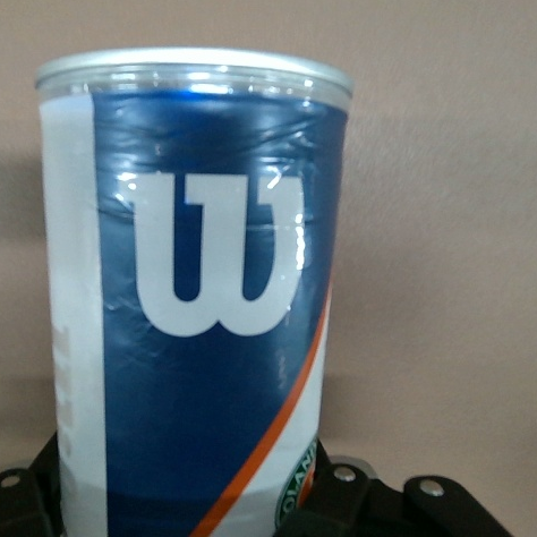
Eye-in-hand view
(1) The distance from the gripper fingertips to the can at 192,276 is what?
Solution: 0.098 meters
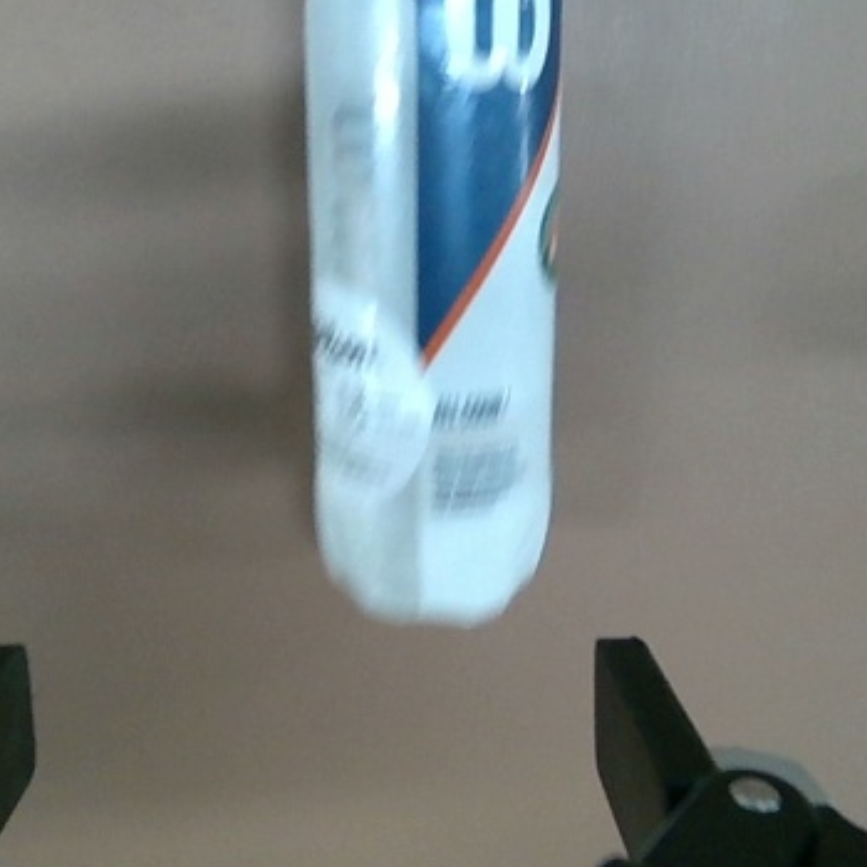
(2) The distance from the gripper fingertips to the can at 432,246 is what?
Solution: 0.131 meters
